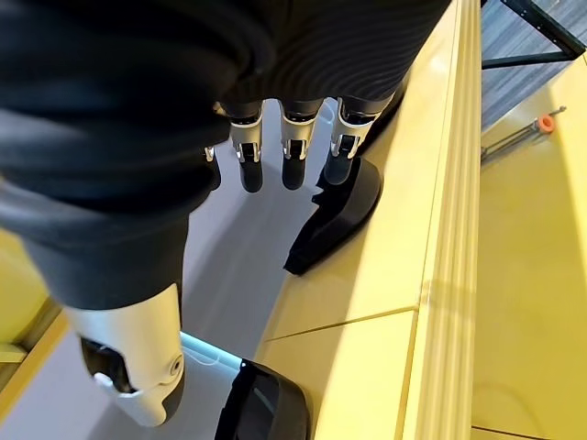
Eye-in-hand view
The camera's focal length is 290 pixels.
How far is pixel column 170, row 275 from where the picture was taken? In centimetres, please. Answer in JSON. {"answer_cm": 7}
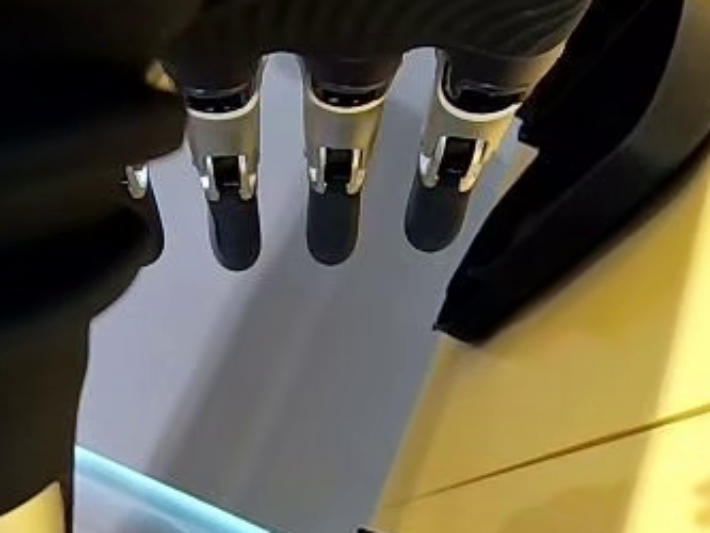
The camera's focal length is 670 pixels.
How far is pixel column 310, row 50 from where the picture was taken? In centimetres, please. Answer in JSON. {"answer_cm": 10}
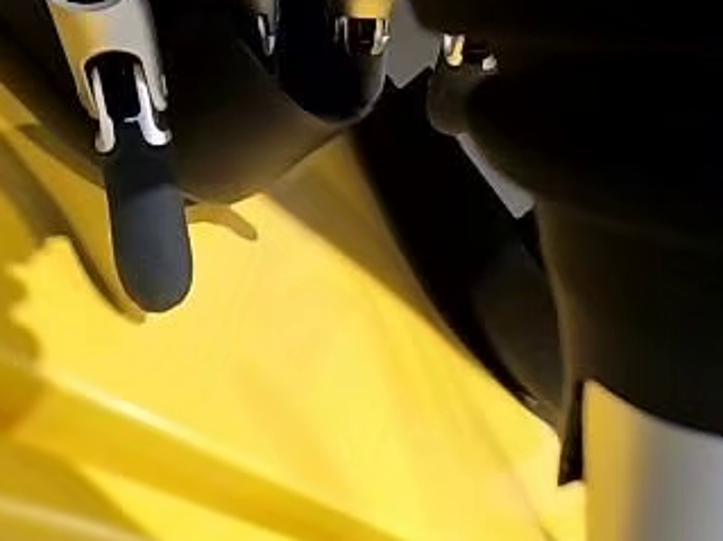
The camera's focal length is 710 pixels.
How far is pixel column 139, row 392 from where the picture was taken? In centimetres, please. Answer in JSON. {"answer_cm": 11}
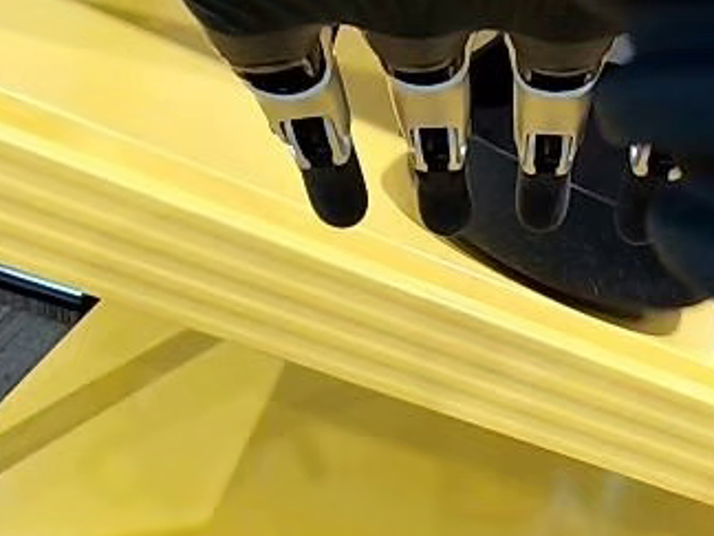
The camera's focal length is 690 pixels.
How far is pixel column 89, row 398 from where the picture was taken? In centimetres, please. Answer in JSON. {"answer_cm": 62}
